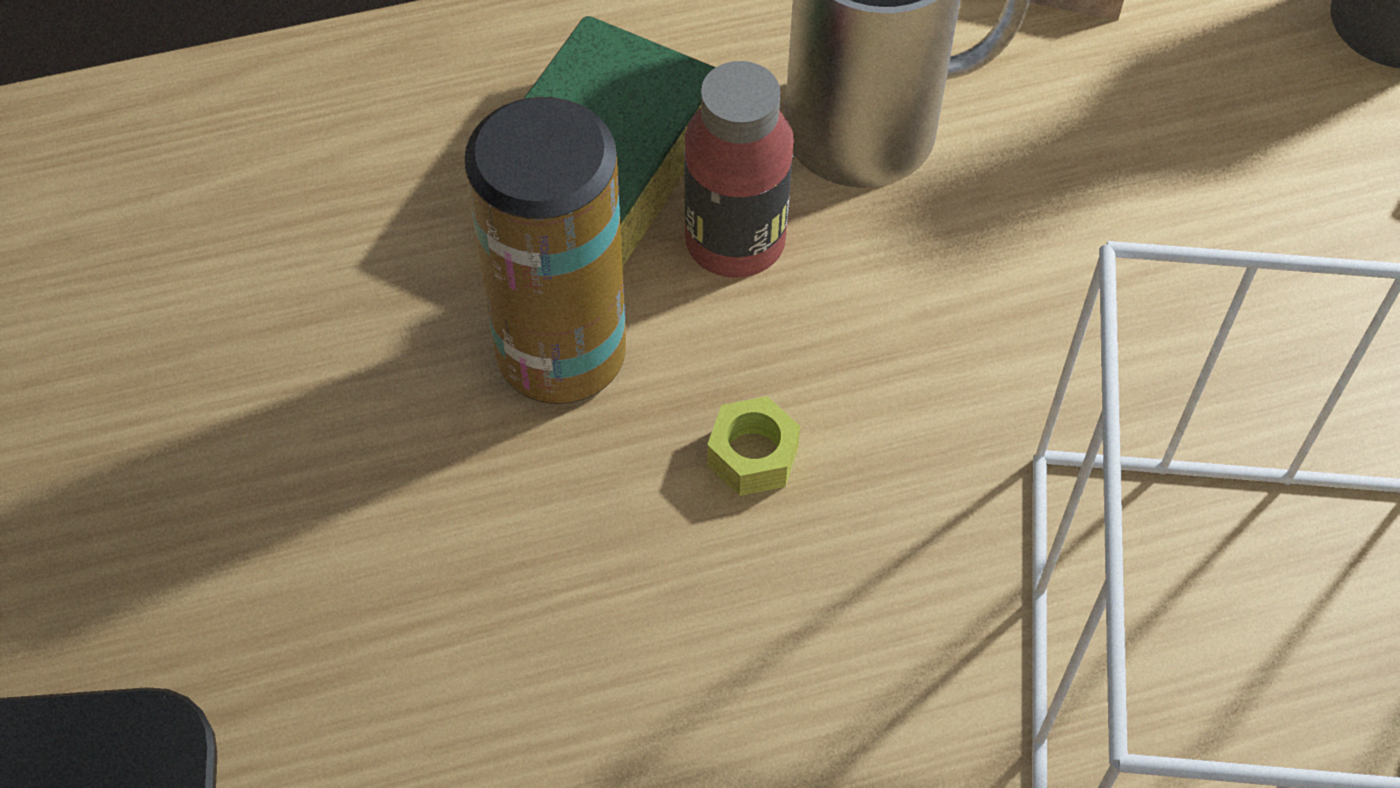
Input: I want to know how far the nut at <753, 422> is from the camera. Give it in centimetres.
Output: 76.0
Input: What distance is the surface at <158, 68> from the camera at? Give it in centimetres.
Output: 86.1
Input: Could you estimate how far the can at <549, 246> is from the camera? Give it in centimetres.
Output: 67.6
Input: Do you think the surface at <360, 58> or the surface at <768, 101> is closer to the camera?
Output: surface at <768, 101>
Input: Give me the depth of the surface at <535, 92>. Give it in centimetres.
Output: 80.8
